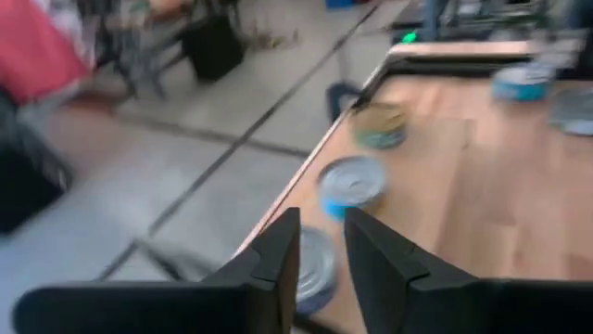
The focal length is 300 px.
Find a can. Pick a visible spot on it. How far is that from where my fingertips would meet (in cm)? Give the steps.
Where the fingertips would meet: at (326, 222), depth: about 11.0 cm
Can: at (353, 177), depth: about 37.5 cm
Ahead = object depth - fingertip depth = 37.5 - 11.0 = 26.5 cm
Right of the fingertips: about 5.9 cm
Down from the fingertips: about -0.9 cm
Distance = sqrt(ahead^2 + right^2 + down^2) = sqrt(26.5^2 + 5.9^2 + (-0.9)^2) = 27.2 cm
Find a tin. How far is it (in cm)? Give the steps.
Position in the image: (380, 120)
Edges: (352, 125), (405, 125)
Size in the image = 405 - 352 = 53 px
Actual size: about 7.7 cm
Depth = focal length * actual size / size in the image = 300 * 7.7 / 53 = 43.6 cm
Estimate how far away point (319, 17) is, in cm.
425.2
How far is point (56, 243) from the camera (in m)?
1.87
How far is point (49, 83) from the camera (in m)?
3.46
